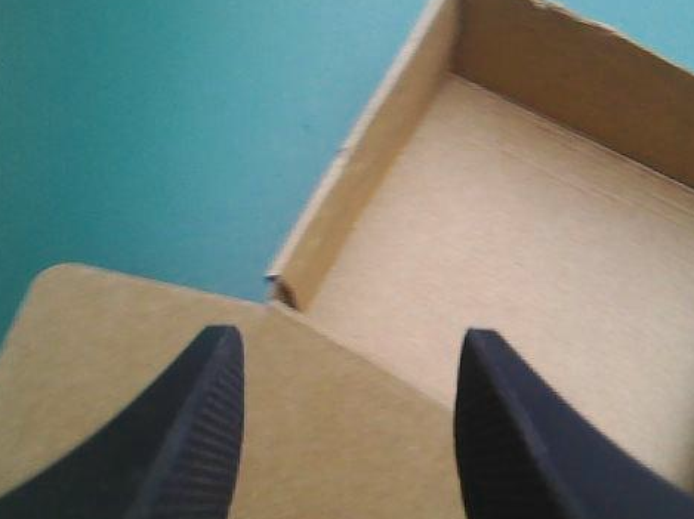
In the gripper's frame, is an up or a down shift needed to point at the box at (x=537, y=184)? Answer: Down.
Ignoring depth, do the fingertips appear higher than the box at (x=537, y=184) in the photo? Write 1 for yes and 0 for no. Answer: 0.
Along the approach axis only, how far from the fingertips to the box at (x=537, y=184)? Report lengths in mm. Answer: Around 297 millimetres.
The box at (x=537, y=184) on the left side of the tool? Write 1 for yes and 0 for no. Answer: 0
